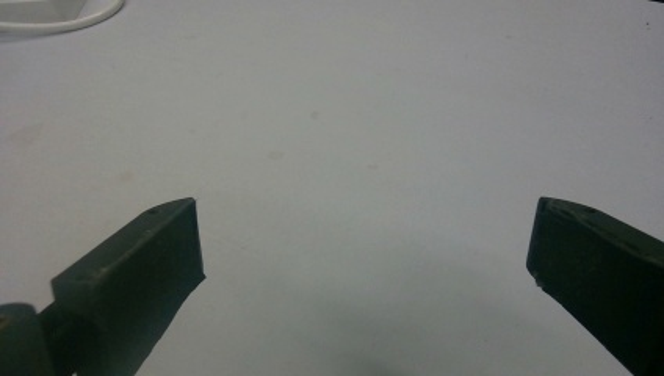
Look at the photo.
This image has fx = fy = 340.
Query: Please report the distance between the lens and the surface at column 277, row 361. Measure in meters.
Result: Around 0.134 meters.
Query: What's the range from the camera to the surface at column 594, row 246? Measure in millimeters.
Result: Around 74 millimeters.
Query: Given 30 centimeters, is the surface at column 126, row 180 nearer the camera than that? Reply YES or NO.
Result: YES.
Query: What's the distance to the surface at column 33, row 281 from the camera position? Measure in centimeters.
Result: Roughly 15.6 centimeters from the viewpoint.
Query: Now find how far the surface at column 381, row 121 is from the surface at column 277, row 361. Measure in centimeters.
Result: Around 15.2 centimeters, point to point.
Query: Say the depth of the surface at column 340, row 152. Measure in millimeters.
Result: Its depth is about 205 millimeters.
